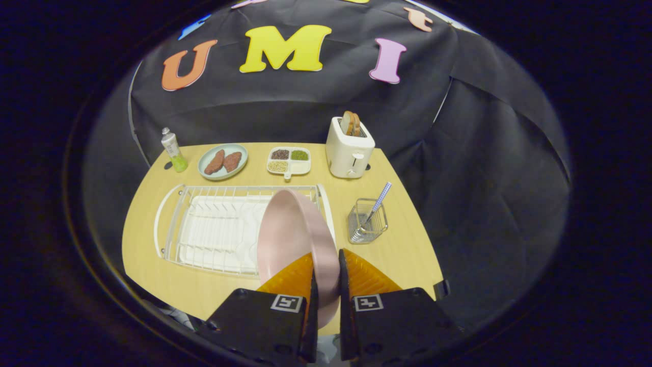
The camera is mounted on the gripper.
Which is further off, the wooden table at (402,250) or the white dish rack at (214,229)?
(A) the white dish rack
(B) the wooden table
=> B
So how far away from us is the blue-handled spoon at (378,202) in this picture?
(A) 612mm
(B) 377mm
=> B
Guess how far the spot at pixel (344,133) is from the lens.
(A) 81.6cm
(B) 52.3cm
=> B
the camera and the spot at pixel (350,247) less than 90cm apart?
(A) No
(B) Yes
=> B
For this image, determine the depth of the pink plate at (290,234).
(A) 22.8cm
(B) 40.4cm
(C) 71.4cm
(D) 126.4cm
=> A
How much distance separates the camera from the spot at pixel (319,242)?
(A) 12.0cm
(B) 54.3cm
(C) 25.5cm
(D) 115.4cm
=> A
